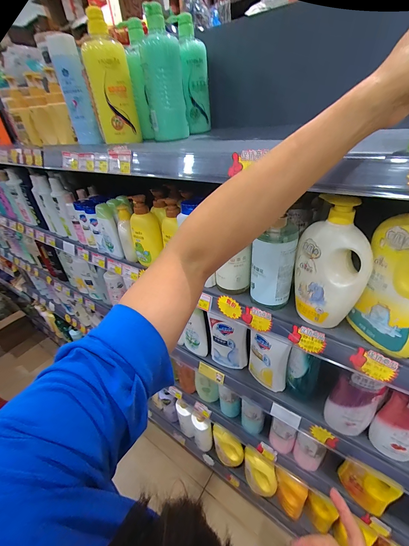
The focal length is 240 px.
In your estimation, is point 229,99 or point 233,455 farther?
point 233,455

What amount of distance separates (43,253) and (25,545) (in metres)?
1.285

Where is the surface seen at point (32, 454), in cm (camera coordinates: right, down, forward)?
(-10.2, 10.7, 14.4)

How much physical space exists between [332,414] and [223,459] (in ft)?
2.355

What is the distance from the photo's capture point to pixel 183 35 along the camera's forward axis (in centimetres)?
55.3

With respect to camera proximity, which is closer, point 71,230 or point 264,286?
point 264,286

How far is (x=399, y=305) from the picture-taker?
0.356 m

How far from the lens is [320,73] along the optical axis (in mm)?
603

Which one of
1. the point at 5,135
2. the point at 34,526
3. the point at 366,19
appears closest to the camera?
the point at 34,526

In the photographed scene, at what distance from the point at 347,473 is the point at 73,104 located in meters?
1.177

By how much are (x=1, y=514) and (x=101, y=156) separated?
21.72 inches

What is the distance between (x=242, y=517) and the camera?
104.9cm

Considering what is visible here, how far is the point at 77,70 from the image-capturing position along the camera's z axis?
52.3 cm

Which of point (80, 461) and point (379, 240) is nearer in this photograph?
point (80, 461)

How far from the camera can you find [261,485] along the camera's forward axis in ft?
2.966

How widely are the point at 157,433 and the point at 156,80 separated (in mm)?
1428

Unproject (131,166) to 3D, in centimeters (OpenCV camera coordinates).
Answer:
(-14.6, -21.4, 48.8)

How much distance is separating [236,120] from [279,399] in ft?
2.565

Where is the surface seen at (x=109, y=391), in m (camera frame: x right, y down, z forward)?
(-0.069, 0.086, 0.177)

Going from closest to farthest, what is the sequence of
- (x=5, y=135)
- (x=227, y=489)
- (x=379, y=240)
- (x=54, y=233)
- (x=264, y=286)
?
1. (x=379, y=240)
2. (x=264, y=286)
3. (x=5, y=135)
4. (x=54, y=233)
5. (x=227, y=489)

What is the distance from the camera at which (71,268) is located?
40.30 inches

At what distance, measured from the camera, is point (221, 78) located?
62.4 cm

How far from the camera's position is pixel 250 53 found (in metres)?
0.583
